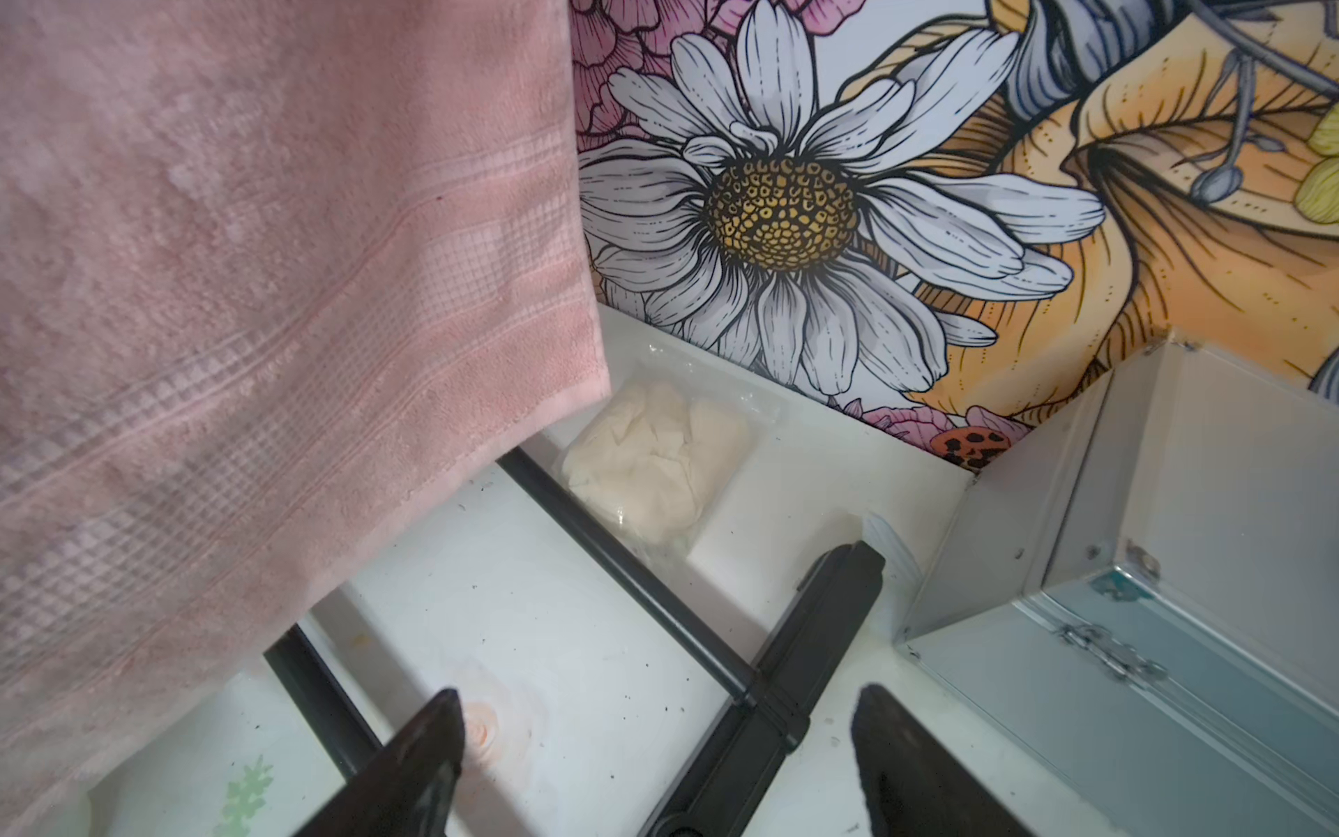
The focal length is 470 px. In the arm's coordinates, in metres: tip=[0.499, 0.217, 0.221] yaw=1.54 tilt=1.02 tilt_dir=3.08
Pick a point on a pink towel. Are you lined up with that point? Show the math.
Pink towel: pixel (254, 290)
Going straight down, the gripper lands at: (637, 736)
Offset right in the image ≈ -0.113 m
Offset up in the image ≈ 0.092 m
Image right, in the arm's axes = (cos(yaw), sin(yaw)) = (cos(1.54), sin(1.54)) = (0.031, 1.000)
Image up, in the arm's axes = (-sin(yaw), cos(yaw)) = (-1.000, 0.031)
Move = offset right × image right + offset up × image up = -0.113 × (0.031, 1.000) + 0.092 × (-1.000, 0.031) = (-0.096, -0.110) m
New position = tip + move = (0.499, 0.217) + (-0.096, -0.110) = (0.403, 0.107) m
Distance to move = √((-0.096)² + (-0.110)²) = 0.146 m
Lined up (within 0.02 m)? 0.146 ≥ 0.02, so no
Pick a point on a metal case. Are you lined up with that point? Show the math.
Metal case: pixel (1159, 579)
Going straight down, the gripper lands at: (637, 736)
Offset right in the image ≈ 0.190 m
Offset up in the image ≈ 0.046 m
Image right, in the arm's axes = (cos(yaw), sin(yaw)) = (cos(1.54), sin(1.54)) = (0.031, 1.000)
Image up, in the arm's axes = (-sin(yaw), cos(yaw)) = (-1.000, 0.031)
Move = offset right × image right + offset up × image up = 0.190 × (0.031, 1.000) + 0.046 × (-1.000, 0.031) = (-0.040, 0.191) m
New position = tip + move = (0.499, 0.217) + (-0.040, 0.191) = (0.459, 0.408) m
Distance to move = √((-0.040)² + 0.191²) = 0.195 m
Lined up (within 0.02 m)? 0.195 ≥ 0.02, so no
